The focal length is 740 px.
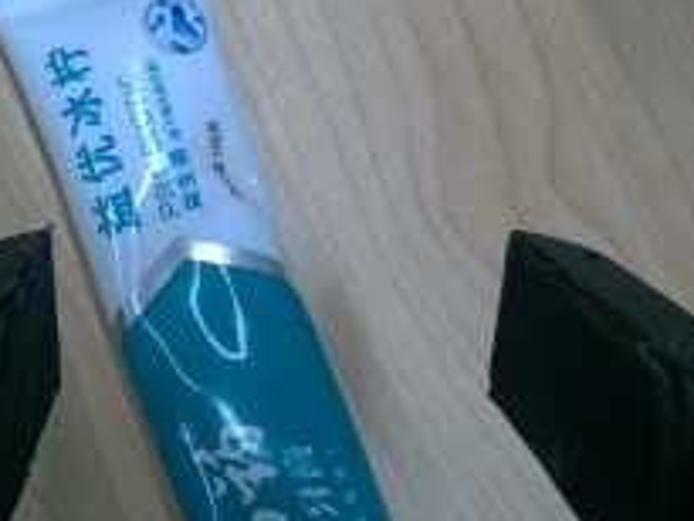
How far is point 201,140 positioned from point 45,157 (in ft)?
0.113

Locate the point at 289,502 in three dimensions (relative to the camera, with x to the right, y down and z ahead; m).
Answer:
(-0.010, 0.040, 0.125)

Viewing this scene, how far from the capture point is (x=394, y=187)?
158 millimetres

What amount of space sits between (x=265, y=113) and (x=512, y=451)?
0.281 ft

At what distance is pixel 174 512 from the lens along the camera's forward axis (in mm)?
139

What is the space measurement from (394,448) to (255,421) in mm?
38

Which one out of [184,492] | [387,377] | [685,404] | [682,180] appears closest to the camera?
[685,404]

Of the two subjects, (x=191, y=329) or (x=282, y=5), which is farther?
(x=282, y=5)

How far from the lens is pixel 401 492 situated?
5.96 inches

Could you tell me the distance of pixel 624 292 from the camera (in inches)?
3.39

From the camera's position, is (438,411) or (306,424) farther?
(438,411)

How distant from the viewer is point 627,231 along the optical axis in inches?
6.70

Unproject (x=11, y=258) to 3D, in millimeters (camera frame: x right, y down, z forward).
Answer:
(-40, 0, 83)

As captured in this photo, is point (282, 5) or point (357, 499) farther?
point (282, 5)

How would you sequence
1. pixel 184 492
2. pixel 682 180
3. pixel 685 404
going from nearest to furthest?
1. pixel 685 404
2. pixel 184 492
3. pixel 682 180

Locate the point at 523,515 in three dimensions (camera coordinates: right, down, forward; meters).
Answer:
(0.034, 0.051, 0.157)

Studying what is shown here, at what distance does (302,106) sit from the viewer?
0.155 m

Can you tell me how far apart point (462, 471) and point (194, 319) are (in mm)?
65

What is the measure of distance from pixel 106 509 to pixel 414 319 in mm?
72

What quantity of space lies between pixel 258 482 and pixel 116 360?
0.038 metres

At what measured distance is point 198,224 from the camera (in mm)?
130

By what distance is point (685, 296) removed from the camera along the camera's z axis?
0.172 meters

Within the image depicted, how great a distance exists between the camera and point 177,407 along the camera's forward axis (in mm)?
124
